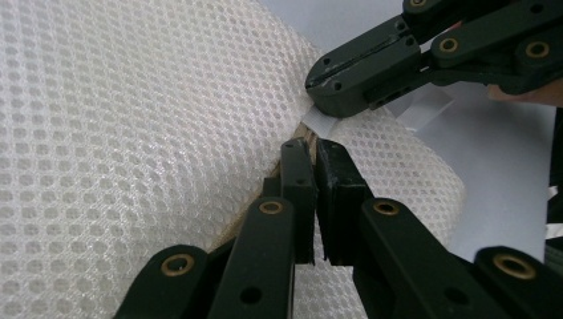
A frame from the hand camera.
### Which sits in front relative to the camera, the spot at column 527, row 250 or the spot at column 332, row 172?
The spot at column 332, row 172

### closest to cam between the spot at column 157, row 124 and the spot at column 519, row 162?
The spot at column 157, row 124

### Tell me the distance from the viewpoint to the spot at column 510, row 219.
~156mm

### Guess how far the spot at column 51, row 267 is from the lens.
~78mm

### Compute the norm of the vector from the spot at column 519, row 162 to the spot at column 166, row 174.
~198mm

